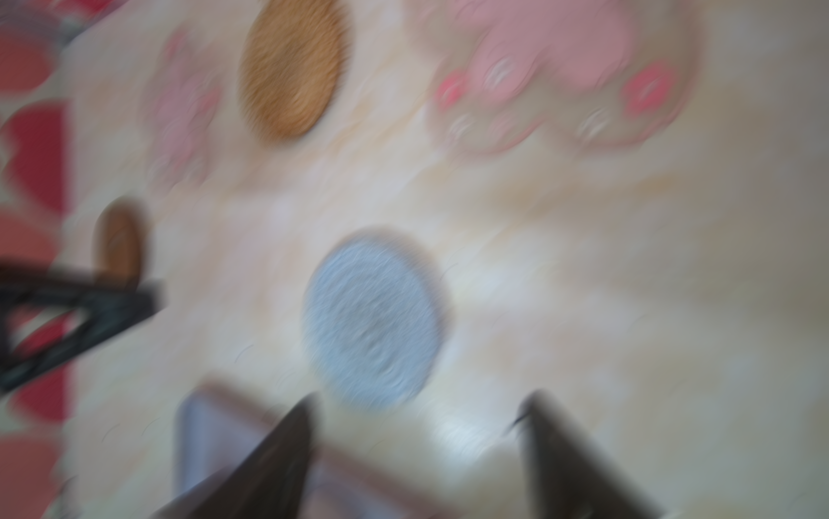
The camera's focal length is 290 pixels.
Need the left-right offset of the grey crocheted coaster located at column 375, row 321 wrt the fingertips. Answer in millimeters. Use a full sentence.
In the left-right direction, the grey crocheted coaster located at column 375, row 321 is displaced from the claw by 26 millimetres to the left.

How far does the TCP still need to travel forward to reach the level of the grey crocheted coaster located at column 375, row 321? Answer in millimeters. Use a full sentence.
Projected onto the approach axis, the distance from the fingertips to the grey crocheted coaster located at column 375, row 321 comes to 86 millimetres.

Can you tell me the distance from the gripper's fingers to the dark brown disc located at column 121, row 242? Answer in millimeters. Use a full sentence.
The gap between the jaw tips and the dark brown disc located at column 121, row 242 is about 447 millimetres.

